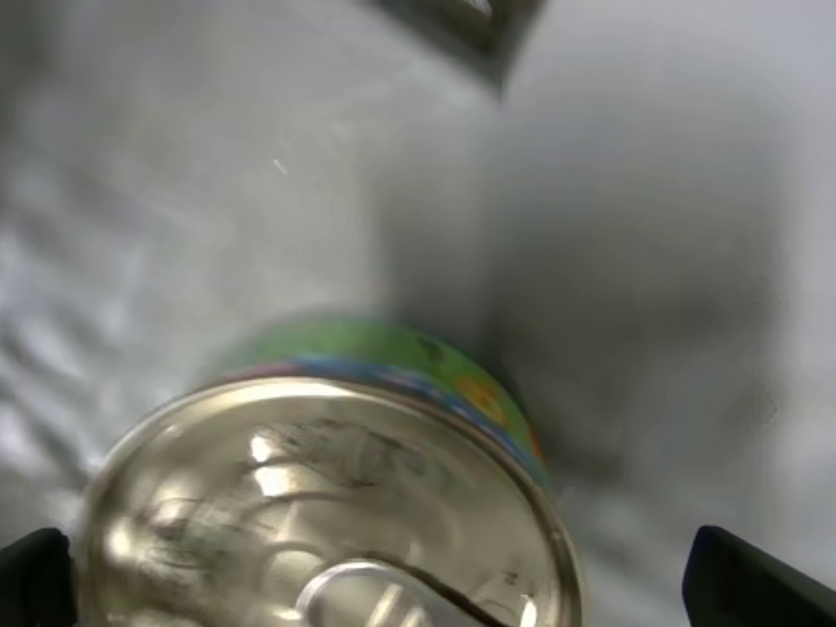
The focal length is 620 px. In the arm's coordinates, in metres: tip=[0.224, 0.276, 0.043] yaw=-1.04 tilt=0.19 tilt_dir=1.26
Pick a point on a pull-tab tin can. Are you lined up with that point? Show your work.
Pull-tab tin can: at (323, 544)
Going straight down, the gripper lands at: (374, 561)
Gap right in the picture ≈ -0.005 m
Gap up in the picture ≈ 0.011 m
Picture right, in the arm's axes = (cos(yaw), sin(yaw)) = (cos(-1.04), sin(-1.04)) = (0.506, -0.862)
Picture up, in the arm's axes = (-sin(yaw), cos(yaw)) = (0.862, 0.506)
Move = gap right × picture right + gap up × picture up = -0.005 × (0.506, -0.862) + 0.011 × (0.862, 0.506) = (0.007, 0.010) m
Target = tip + move = (0.224, 0.276) + (0.007, 0.010) = (0.231, 0.286) m
Length of the move = √(0.007² + 0.010²) = 0.012 m
Lined up (within 0.02 m)? 0.012 < 0.02, so yes
